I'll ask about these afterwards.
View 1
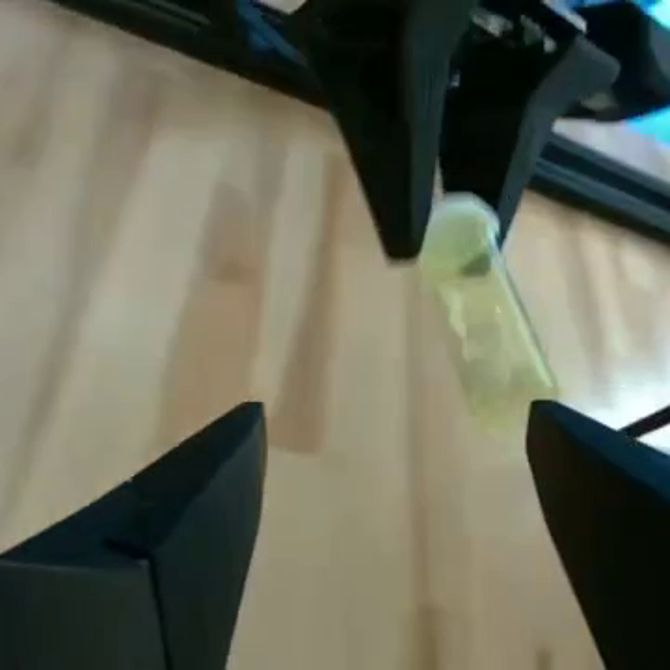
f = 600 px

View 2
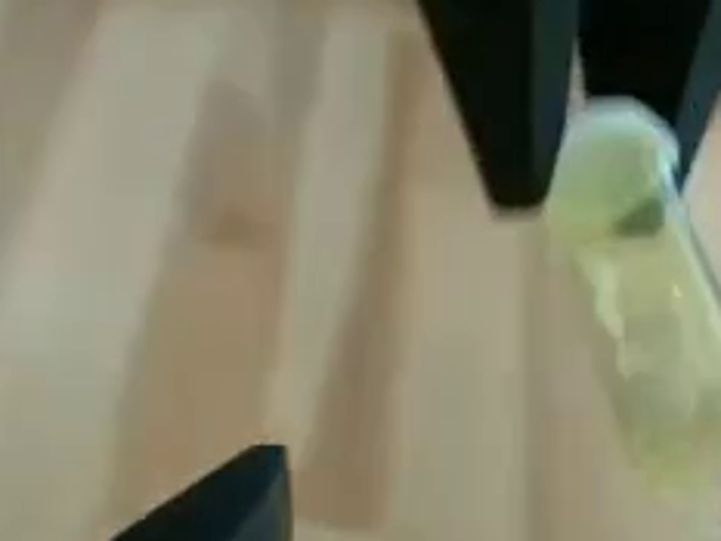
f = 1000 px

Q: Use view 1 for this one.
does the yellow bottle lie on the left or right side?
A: right
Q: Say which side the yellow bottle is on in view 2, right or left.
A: right
